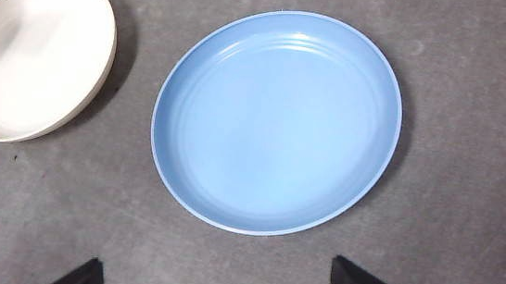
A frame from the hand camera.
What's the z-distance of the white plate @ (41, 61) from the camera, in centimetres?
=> 45.1 centimetres.
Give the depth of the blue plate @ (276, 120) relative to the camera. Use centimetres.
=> The camera is 35.6 centimetres from the blue plate @ (276, 120).
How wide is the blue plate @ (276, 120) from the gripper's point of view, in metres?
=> Somewhere near 0.197 metres.
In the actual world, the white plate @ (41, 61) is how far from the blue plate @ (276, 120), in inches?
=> Somewhere around 10.6 inches.
